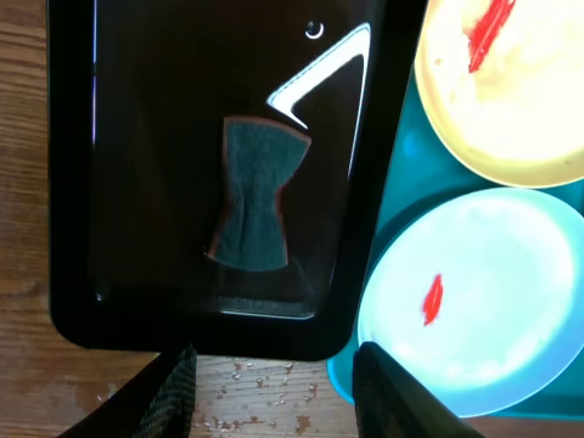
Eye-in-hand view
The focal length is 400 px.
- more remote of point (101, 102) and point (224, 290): Point (224, 290)
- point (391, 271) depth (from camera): 289 millimetres
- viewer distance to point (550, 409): 344 millimetres
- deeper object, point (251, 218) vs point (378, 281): Point (378, 281)
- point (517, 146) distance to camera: 276 millimetres
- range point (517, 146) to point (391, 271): 122 millimetres
